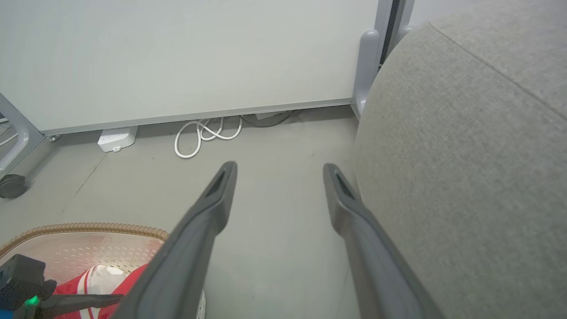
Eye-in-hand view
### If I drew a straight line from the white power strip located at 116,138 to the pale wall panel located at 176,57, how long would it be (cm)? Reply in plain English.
It's about 33.5 cm.

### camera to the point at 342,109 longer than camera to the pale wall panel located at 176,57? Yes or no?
yes

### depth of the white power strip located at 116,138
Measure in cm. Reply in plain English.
Close to 62.4 cm.

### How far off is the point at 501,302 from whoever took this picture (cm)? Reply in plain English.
About 9.4 cm.

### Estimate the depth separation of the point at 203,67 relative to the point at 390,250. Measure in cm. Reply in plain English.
42.9 cm behind.

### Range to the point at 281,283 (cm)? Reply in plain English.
It's roughly 35.6 cm from the lens.

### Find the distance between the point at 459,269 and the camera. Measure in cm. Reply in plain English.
Depth: 12.1 cm.

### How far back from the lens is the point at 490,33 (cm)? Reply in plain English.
Estimated at 14.9 cm.

